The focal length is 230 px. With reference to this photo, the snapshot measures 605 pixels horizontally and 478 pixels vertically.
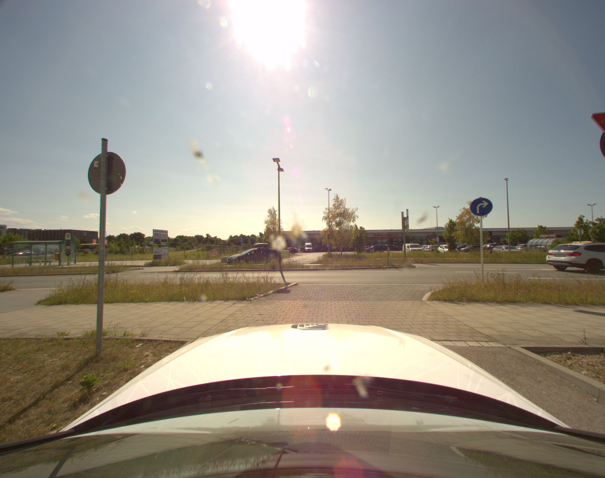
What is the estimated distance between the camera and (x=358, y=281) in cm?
975

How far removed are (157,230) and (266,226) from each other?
496 inches

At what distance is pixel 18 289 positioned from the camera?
9903mm

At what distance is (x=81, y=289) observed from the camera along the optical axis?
284 inches

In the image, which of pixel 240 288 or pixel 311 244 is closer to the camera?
pixel 240 288

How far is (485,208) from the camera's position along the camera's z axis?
726cm

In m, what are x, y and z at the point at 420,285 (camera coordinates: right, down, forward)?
(4.35, 1.80, 8.64)

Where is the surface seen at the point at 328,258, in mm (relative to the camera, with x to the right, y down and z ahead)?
(2175, 2045, 22384)

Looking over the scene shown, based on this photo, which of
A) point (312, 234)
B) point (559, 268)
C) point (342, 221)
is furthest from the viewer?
point (312, 234)

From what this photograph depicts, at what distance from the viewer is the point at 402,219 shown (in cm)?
2203

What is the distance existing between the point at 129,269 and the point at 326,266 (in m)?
13.8

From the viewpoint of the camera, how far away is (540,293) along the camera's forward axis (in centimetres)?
591

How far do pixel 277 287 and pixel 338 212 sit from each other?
21.2m

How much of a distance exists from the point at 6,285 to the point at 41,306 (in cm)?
592

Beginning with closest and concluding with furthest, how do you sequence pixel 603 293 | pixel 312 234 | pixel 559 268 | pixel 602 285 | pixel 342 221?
pixel 603 293 → pixel 602 285 → pixel 559 268 → pixel 342 221 → pixel 312 234

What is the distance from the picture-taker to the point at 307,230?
6976cm

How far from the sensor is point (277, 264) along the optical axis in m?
14.7

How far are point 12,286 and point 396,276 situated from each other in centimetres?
1676

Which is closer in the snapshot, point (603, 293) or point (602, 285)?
point (603, 293)

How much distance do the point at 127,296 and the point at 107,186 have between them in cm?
540

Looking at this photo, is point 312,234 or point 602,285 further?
point 312,234

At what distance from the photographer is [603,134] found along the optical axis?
263 cm

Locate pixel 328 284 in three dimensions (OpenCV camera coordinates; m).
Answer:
(0.87, 1.82, 8.90)
